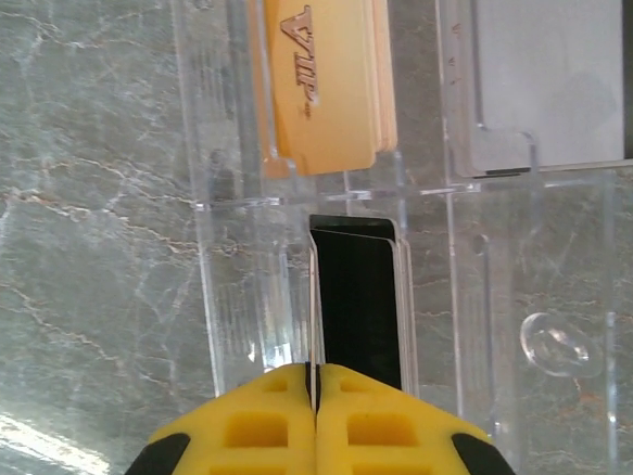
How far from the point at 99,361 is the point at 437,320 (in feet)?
0.498

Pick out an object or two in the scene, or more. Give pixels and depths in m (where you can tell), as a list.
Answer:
- orange-yellow card [319,67]: 0.126 m
- clear stand [216,187]

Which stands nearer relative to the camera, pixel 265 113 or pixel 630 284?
pixel 265 113

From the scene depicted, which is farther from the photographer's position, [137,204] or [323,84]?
[137,204]

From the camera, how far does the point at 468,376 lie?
21.8cm

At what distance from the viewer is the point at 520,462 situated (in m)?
0.234

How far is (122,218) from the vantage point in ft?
0.548

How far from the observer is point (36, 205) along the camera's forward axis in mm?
158

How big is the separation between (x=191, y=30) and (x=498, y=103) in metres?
0.121

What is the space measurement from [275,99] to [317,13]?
0.108 feet

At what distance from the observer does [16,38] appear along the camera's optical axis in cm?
15.1

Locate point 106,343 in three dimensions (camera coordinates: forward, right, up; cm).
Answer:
(17.0, -8.4, -4.2)

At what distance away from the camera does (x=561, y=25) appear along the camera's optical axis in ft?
0.329

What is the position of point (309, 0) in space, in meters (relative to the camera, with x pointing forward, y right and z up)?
(0.125, -0.002, 0.071)

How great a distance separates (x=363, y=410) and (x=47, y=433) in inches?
6.20

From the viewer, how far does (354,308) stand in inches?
5.15

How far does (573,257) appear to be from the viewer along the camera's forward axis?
0.229 metres

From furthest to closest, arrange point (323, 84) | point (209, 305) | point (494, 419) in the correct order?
point (494, 419) → point (209, 305) → point (323, 84)
